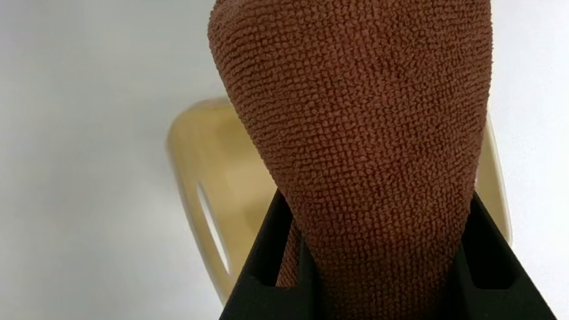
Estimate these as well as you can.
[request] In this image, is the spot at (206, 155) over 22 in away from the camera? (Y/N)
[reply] N
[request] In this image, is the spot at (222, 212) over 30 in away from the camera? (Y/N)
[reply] N
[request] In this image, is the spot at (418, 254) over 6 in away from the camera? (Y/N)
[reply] N
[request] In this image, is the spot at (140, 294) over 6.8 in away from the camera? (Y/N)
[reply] Y
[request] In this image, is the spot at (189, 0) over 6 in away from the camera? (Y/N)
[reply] Y
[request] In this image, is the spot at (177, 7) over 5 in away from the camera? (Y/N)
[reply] Y
